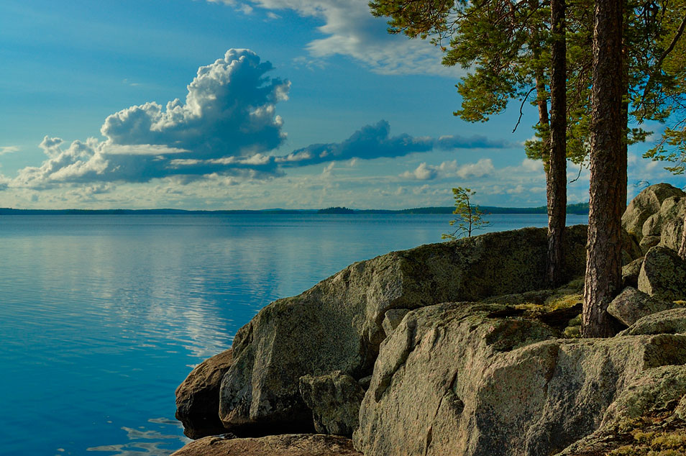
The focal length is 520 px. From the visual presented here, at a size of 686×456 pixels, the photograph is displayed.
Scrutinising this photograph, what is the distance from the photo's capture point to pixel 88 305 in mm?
39000

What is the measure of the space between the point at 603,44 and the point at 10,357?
28714 millimetres

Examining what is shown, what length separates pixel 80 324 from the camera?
3281 centimetres

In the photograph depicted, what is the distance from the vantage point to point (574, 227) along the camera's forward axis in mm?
18000

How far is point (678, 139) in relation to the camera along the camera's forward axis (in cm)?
1878

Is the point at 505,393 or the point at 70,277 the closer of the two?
the point at 505,393

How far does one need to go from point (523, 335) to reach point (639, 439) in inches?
158

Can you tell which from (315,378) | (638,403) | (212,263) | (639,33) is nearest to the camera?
(638,403)

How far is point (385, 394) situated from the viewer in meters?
10.8

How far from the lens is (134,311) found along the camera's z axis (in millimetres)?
37375

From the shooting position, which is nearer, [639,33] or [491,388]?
[491,388]

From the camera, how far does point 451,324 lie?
1017 cm

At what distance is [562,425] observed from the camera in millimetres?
7055

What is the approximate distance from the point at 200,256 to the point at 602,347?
245 ft

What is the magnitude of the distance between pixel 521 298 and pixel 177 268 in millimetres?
53987

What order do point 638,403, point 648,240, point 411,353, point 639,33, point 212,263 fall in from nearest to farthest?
point 638,403 → point 411,353 → point 639,33 → point 648,240 → point 212,263

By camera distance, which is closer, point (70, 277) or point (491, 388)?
point (491, 388)

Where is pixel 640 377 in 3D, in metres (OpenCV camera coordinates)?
(3.67, 1.84, 6.35)

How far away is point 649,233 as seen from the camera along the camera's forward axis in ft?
75.7

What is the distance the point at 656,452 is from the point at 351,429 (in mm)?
8432

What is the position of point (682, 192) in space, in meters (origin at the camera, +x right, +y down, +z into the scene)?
(17.35, -1.82, 26.30)

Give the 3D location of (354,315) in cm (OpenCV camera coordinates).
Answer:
(33, 256, 1512)

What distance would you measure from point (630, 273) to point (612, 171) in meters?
3.37
